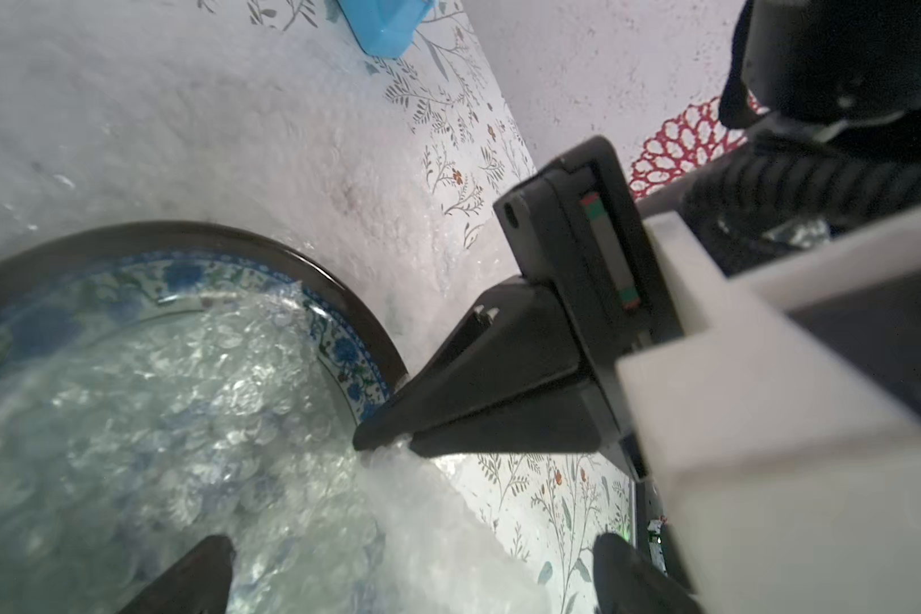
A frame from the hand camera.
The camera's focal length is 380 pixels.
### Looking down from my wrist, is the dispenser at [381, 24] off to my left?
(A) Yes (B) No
A

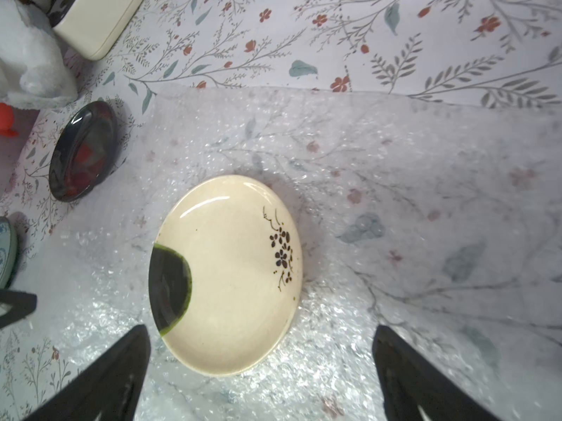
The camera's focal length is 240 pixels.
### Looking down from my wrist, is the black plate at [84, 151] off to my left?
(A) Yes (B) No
A

